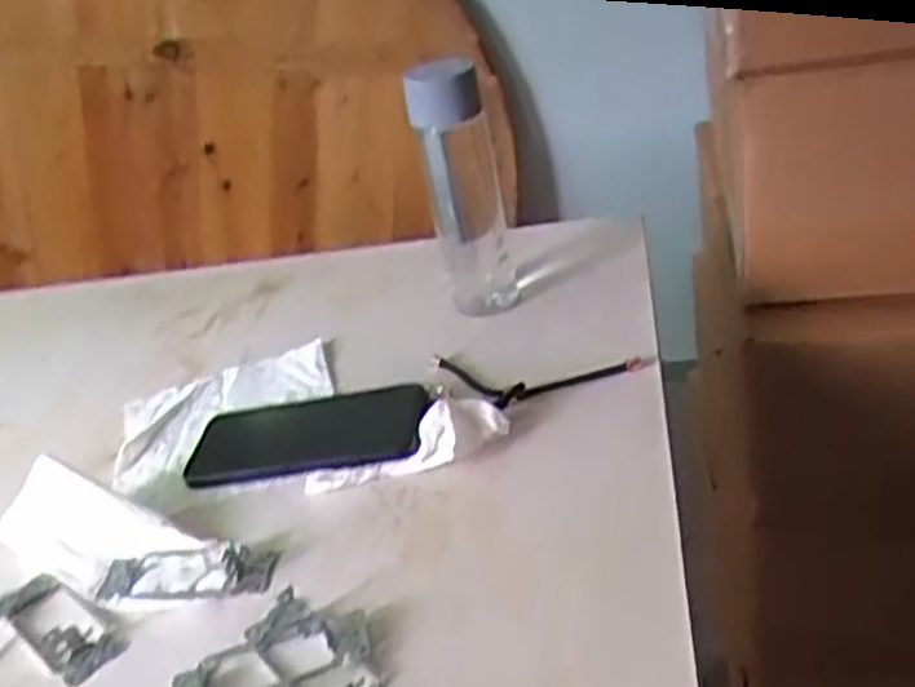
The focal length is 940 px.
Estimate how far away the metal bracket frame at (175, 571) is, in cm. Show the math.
Opposite edges: (96, 588), (276, 564)
Real span ≈ 10.9 cm
Apparent span = √((276 − 96)² + (588 − 564)²) = 182 px
Distance from the camera = focal length × real span / apparent span = 940 × 10.9 / 182 = 56.3 cm
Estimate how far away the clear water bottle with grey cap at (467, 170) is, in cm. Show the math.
Opposite edges: (433, 61), (495, 312)
Real span ≈ 20.8 cm
Apparent span = √((495 − 433)² + (312 − 61)²) = 259 px
Distance from the camera = focal length × real span / apparent span = 940 × 20.8 / 259 = 75.5 cm
